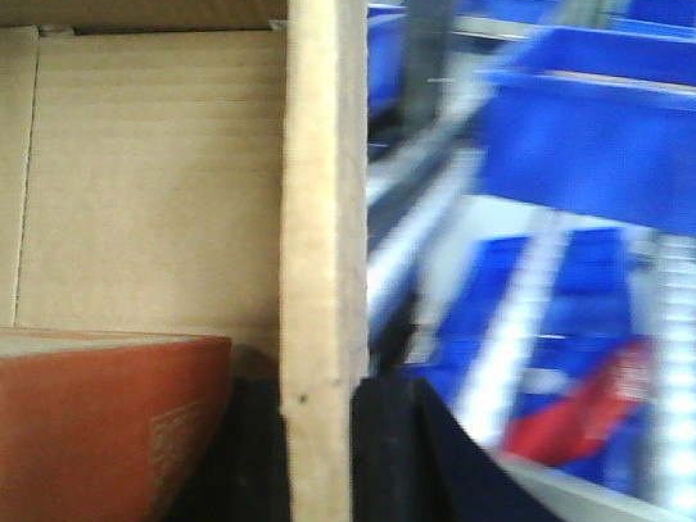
Input: distance from camera to point (73, 422)?
Output: around 9.6 centimeters
Input: What is the true 3D distance from point (352, 281) to point (248, 440)?
Output: around 2.7 centimeters
Input: what depth is point (615, 95) at
Output: around 74.2 centimeters
Input: How far off is point (352, 281) from whoever took this picture?
Output: around 9.3 centimeters
Input: How far does point (248, 440) lie from the point of view of this shot?
Output: around 8.8 centimeters
Input: How far away does point (339, 514) sit from the point where this was shot?
Output: around 7.8 centimeters
Input: Tell me the distance between the camera and point (227, 276).
Output: around 26.7 centimeters
